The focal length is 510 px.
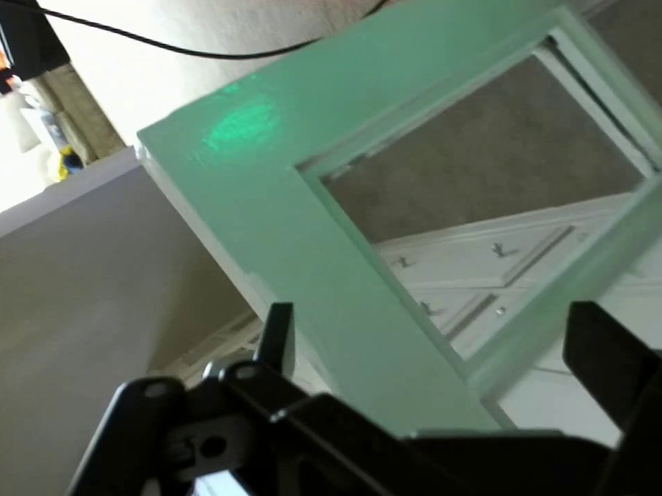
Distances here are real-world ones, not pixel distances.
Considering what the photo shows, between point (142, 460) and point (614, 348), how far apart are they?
0.376 feet

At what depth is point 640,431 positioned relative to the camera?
0.087 m

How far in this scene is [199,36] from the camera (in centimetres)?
229.2

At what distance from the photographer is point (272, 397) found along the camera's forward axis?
0.106 m

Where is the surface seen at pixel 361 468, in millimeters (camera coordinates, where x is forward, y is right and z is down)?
(79, 5, 35)

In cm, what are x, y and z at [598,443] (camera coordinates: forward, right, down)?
(9.3, 5.0, 3.6)

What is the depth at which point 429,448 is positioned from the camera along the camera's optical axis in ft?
0.300

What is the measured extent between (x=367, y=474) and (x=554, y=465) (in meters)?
0.035

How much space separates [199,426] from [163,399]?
1.1 cm

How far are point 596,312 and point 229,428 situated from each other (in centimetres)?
10.6

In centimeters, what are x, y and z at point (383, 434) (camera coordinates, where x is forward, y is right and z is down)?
(8.7, 0.9, 3.2)

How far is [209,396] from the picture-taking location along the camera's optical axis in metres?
0.114

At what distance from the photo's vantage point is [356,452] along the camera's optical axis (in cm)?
8.3

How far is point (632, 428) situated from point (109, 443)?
0.305 feet

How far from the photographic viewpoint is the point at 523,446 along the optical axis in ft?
0.304

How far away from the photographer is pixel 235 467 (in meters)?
0.115

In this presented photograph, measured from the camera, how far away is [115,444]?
0.302ft
